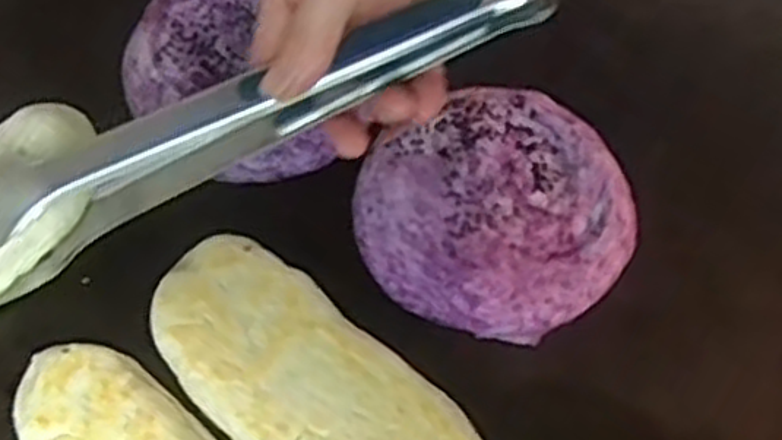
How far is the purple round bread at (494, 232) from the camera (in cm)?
42.5
